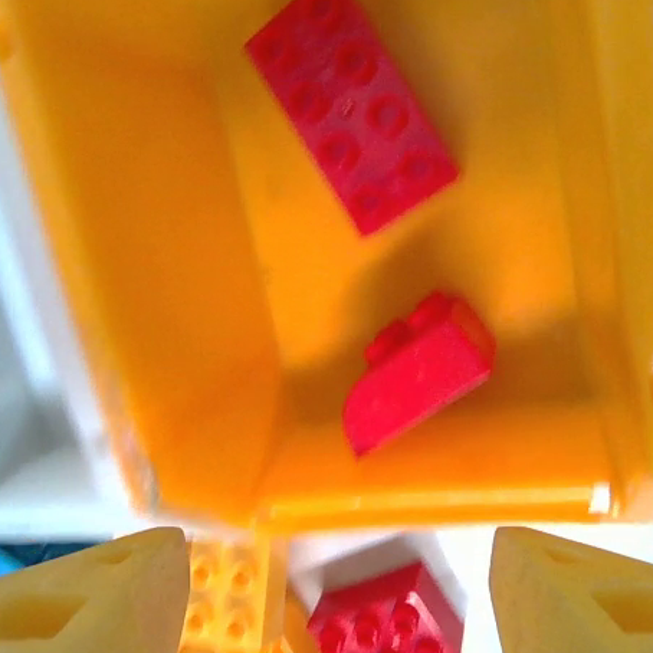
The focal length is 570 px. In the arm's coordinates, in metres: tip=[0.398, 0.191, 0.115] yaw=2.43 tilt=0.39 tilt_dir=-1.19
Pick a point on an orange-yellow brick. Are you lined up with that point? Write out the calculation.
Orange-yellow brick: pixel (238, 578)
Spot straight below the gripper: (422, 407)
Error right in the image ≈ -0.064 m
Error up in the image ≈ -0.075 m
Image right, in the arm's axes = (cos(yaw), sin(yaw)) = (cos(2.43), sin(2.43)) = (-0.757, 0.653)
Image up, in the arm's axes = (-sin(yaw), cos(yaw)) = (-0.653, -0.757)
Move = error right × image right + error up × image up = -0.064 × (-0.757, 0.653) + (-0.075) × (-0.653, -0.757) = (0.097, 0.015) m
Target = tip + move = (0.398, 0.191) + (0.097, 0.015) = (0.495, 0.206) m
Length of the move = √(0.097² + 0.015²) = 0.098 m
Lined up (within 0.02 m)? 0.098 ≥ 0.02, so no
